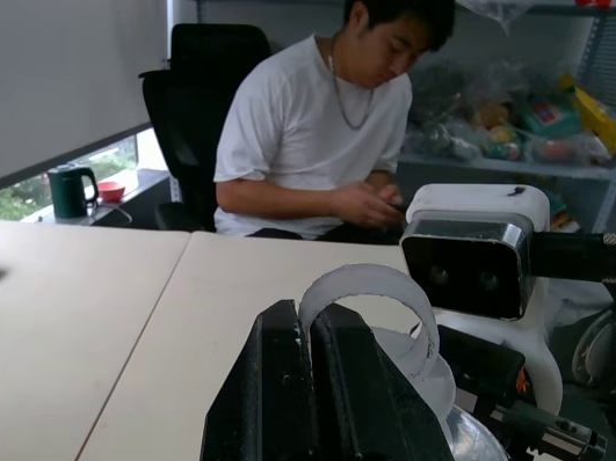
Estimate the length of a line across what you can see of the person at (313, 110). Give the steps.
Actual size ~ 40.2 cm
Edges: (237, 90), (404, 135)
Size in pixels = sqrt((404 - 237)**2 + (135 - 90)**2) = 173 px
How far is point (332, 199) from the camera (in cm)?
99.3
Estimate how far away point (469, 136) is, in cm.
141.2
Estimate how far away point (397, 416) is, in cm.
6.3
